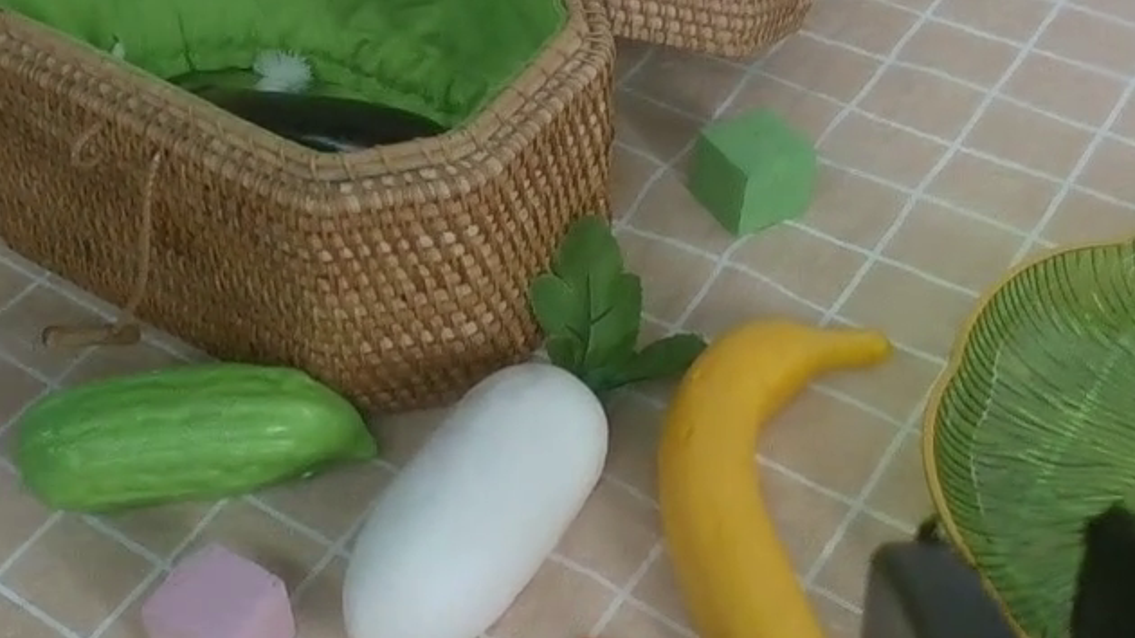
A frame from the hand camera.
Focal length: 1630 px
the light green cucumber at pixel [181, 433] width across (mm): 50
the light green cucumber at pixel [181, 433] end-to-end length (mm): 124
